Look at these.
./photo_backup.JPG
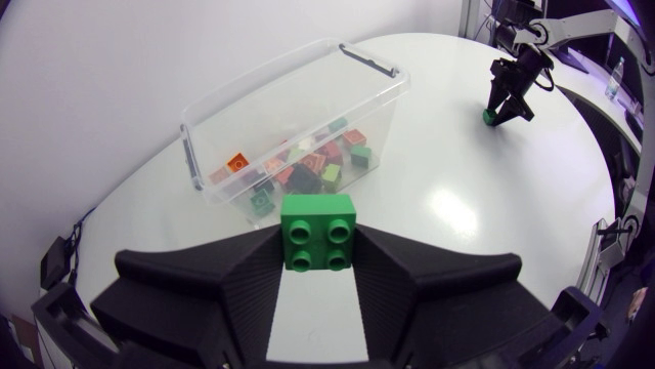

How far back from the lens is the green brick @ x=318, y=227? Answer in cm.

In this image, the depth of the green brick @ x=318, y=227 is roughly 9.4 centimeters.

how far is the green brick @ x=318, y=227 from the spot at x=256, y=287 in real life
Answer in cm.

distance from the spot at x=256, y=287 to the green brick @ x=318, y=227 is roughly 3.9 centimeters

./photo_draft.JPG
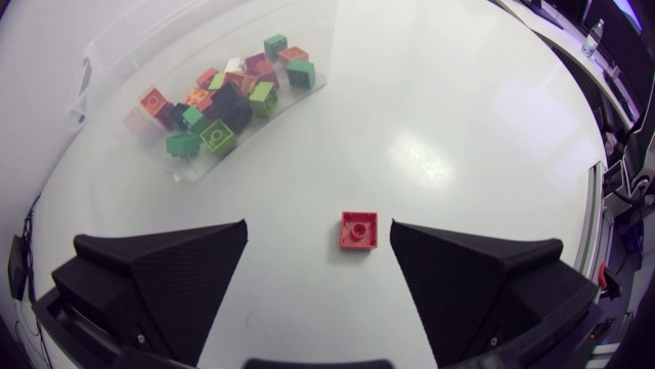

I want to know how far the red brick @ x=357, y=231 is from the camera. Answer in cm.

The red brick @ x=357, y=231 is at a depth of 20.0 centimeters.

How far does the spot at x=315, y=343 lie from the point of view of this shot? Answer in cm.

The range from the camera to the spot at x=315, y=343 is 16.8 centimeters.

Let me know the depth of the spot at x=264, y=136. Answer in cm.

The spot at x=264, y=136 appears at a camera distance of 27.2 centimeters.

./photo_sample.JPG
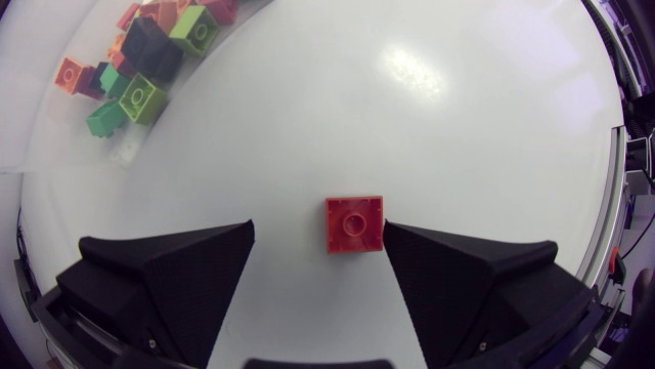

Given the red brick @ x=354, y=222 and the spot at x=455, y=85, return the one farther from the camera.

Looking at the red brick @ x=354, y=222 and the spot at x=455, y=85, the one further back is the spot at x=455, y=85.

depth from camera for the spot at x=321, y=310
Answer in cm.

From where the picture was taken, the spot at x=321, y=310 is about 14.3 centimeters away.

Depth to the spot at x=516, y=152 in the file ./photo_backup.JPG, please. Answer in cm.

The photo places the spot at x=516, y=152 in the file ./photo_backup.JPG at a depth of 35.7 centimeters.

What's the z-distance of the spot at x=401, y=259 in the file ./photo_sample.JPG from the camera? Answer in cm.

Looking through the camera, the spot at x=401, y=259 in the file ./photo_sample.JPG is about 8.9 centimeters away.

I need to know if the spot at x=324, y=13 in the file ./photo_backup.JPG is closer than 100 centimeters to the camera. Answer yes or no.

Yes

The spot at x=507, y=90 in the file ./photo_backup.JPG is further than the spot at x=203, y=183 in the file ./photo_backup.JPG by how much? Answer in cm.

From the viewpoint, the spot at x=507, y=90 in the file ./photo_backup.JPG is farther than the spot at x=203, y=183 in the file ./photo_backup.JPG by approximately 13.7 centimeters.

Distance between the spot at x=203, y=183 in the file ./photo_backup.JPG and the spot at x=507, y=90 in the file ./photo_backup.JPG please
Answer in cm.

The real-world distance between the spot at x=203, y=183 in the file ./photo_backup.JPG and the spot at x=507, y=90 in the file ./photo_backup.JPG is approximately 56.4 centimeters.

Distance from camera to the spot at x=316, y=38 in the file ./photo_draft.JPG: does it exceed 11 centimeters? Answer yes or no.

Yes

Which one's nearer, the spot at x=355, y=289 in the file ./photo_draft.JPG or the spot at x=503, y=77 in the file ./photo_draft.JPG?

Depth-wise, of the spot at x=355, y=289 in the file ./photo_draft.JPG and the spot at x=503, y=77 in the file ./photo_draft.JPG, the nearer is the spot at x=355, y=289 in the file ./photo_draft.JPG.

